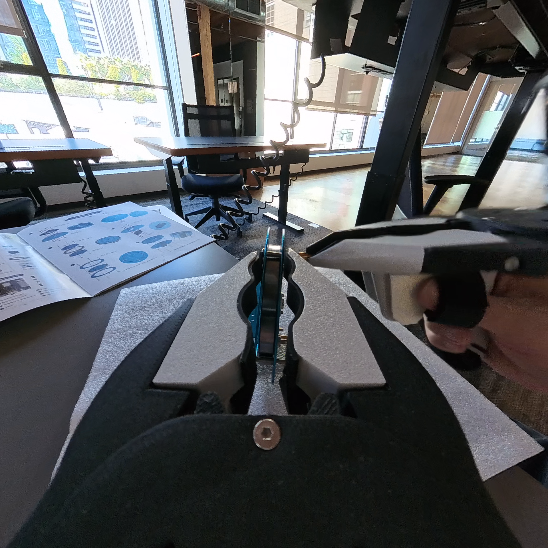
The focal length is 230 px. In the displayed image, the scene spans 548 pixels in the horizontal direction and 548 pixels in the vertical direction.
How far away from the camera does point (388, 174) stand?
51.1 cm

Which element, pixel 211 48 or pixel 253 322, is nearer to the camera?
pixel 253 322

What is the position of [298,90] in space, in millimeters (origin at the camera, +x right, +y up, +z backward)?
(429, 3149, -3954)

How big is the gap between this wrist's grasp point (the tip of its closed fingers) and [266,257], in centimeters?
1.7

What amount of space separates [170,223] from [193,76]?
2893 millimetres

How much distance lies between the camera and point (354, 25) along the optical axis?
658 mm

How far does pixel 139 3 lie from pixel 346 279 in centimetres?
383.4

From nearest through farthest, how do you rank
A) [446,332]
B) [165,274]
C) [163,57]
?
[446,332]
[165,274]
[163,57]

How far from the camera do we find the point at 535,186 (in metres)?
3.781

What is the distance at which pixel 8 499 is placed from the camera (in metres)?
0.133

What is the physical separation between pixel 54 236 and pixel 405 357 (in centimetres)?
54.0

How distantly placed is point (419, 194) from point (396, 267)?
28.46 inches

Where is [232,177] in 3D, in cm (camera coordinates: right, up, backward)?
(-36.8, 85.8, -203.7)

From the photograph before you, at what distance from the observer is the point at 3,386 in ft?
0.616

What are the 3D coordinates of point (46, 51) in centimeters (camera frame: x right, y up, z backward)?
(-213.6, 208.3, -215.5)

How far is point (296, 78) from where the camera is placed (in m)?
3.807

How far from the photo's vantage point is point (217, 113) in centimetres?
199.7

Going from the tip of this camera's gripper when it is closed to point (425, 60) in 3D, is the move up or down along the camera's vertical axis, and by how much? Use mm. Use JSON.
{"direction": "up", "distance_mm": 363}

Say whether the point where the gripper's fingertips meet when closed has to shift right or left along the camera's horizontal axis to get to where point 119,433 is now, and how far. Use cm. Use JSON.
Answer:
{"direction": "left", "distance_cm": 3.6}

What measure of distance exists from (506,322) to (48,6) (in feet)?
12.372

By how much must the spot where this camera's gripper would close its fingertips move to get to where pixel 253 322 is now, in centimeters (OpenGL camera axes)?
(-1.3, -4.7, -0.1)

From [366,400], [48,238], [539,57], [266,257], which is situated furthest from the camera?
[539,57]

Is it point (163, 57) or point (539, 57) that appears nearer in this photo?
point (539, 57)

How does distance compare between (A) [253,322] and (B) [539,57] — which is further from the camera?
(B) [539,57]

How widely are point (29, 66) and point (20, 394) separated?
3458 millimetres

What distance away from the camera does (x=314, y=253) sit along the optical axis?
15.5 centimetres

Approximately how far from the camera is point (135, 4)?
239.6cm
